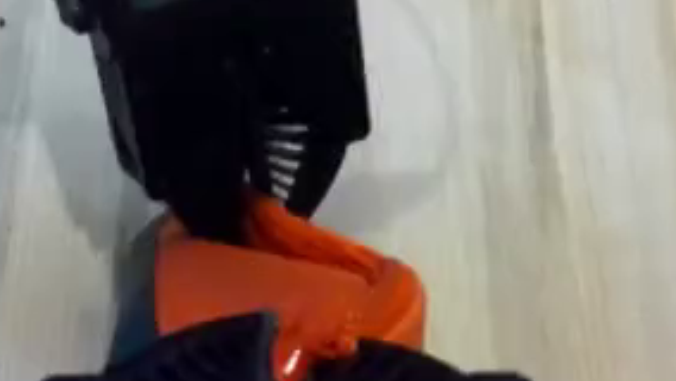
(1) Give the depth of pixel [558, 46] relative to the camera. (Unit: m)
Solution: ~0.516 metres
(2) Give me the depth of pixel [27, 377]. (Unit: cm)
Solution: ~34.5 centimetres
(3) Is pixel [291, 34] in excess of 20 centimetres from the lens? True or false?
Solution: true
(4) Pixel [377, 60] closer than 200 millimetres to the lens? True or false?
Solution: false
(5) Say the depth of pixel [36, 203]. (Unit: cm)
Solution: ~37.8 centimetres
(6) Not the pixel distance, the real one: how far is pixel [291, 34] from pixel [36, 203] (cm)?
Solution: ~16.7 centimetres
